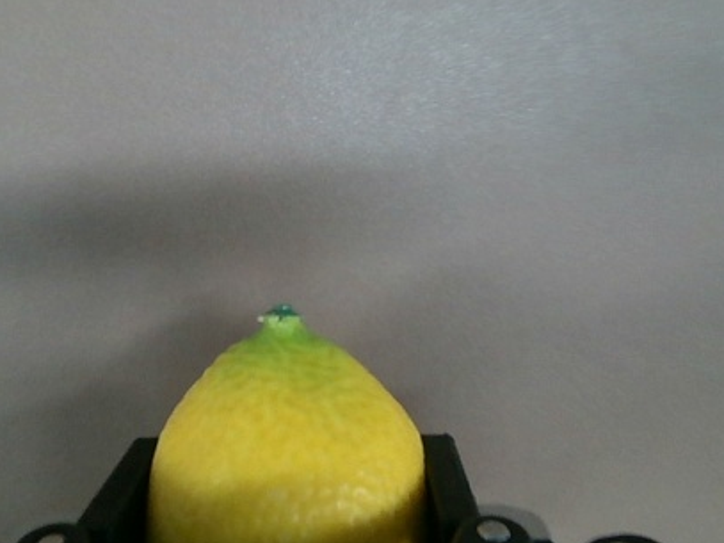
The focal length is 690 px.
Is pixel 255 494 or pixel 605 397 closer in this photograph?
pixel 255 494

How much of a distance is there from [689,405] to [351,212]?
0.388ft

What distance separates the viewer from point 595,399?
21.1 cm

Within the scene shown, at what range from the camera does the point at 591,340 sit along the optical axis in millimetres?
207

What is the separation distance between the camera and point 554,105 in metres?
0.193

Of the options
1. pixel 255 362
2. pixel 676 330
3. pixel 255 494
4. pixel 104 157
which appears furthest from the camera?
pixel 676 330

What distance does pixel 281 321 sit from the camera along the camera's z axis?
15.2 centimetres

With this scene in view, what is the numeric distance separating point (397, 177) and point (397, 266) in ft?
0.083

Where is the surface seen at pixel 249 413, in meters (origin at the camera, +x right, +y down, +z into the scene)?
(-0.021, 0.026, 0.129)

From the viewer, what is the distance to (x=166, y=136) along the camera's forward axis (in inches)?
7.29

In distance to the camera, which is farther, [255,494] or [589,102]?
[589,102]

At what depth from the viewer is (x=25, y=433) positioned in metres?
0.198

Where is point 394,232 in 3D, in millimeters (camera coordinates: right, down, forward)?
(9, -11, 196)

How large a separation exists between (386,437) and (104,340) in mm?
100

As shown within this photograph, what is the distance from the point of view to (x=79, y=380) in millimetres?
196

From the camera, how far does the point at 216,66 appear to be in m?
0.183

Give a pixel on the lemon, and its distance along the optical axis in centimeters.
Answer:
(285, 486), 11.9 centimeters
